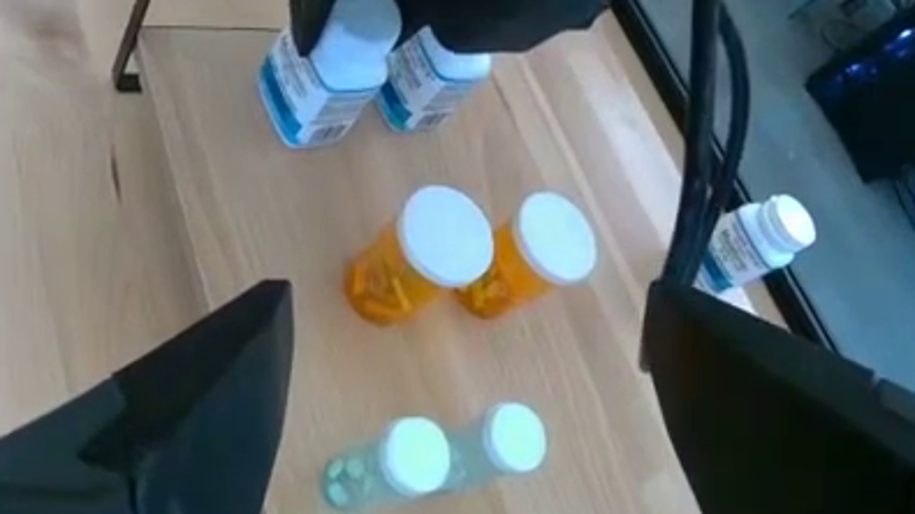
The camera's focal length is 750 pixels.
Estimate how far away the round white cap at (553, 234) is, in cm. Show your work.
True span ≈ 4.5 cm
Endpoints: (533, 194), (576, 281)
Span in pixels = sqrt((576 - 533)^2 + (281 - 194)^2) = 97 px
Depth = focal length * true span / span in pixels = 750 * 4.5 / 97 = 34.8 cm
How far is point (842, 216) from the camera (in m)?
2.43
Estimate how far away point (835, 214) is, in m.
2.42
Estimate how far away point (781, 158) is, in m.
2.42
